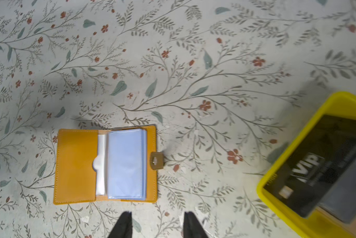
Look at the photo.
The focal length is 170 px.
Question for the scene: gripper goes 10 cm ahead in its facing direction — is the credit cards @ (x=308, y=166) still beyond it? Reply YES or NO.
NO
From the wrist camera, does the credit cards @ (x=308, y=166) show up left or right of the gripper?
right
